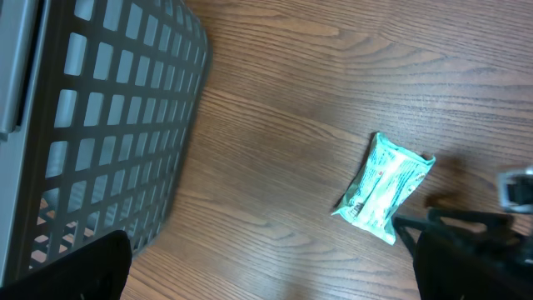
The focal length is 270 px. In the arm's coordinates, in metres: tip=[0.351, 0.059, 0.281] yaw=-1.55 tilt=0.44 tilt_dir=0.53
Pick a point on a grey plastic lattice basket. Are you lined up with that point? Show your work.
Grey plastic lattice basket: at (112, 82)
Going straight down, the gripper lands at: (313, 159)
Error right in the picture: about -0.144 m
Error up in the picture: about 0.077 m
Picture right, in the arm's axes = (cos(yaw), sin(yaw)) = (cos(-1.55), sin(-1.55)) = (0.021, -1.000)
Picture up, in the arm's axes = (-sin(yaw), cos(yaw)) = (1.000, 0.021)
Move = error right * picture right + error up * picture up = -0.144 * (0.021, -1.000) + 0.077 * (1.000, 0.021) = (0.074, 0.146) m
Goal = tip + move = (0.351, 0.059) + (0.074, 0.146) = (0.425, 0.205) m
Distance to move = sqrt(0.074^2 + 0.146^2) = 0.164 m
Lined up (within 0.02 m)? 0.164 >= 0.02, so no
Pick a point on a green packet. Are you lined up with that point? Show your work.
Green packet: at (395, 170)
Going straight down, the gripper lands at: (313, 159)
Error right in the picture: about 0.103 m
Error up in the picture: about -0.010 m
Picture right, in the arm's axes = (cos(yaw), sin(yaw)) = (cos(-1.55), sin(-1.55)) = (0.021, -1.000)
Picture up, in the arm's axes = (-sin(yaw), cos(yaw)) = (1.000, 0.021)
Move = error right * picture right + error up * picture up = 0.103 * (0.021, -1.000) + (-0.010) * (1.000, 0.021) = (-0.008, -0.103) m
Goal = tip + move = (0.351, 0.059) + (-0.008, -0.103) = (0.343, -0.044) m
Distance to move = sqrt((-0.008)^2 + (-0.103)^2) = 0.103 m
Lined up (within 0.02 m)? 0.103 >= 0.02, so no
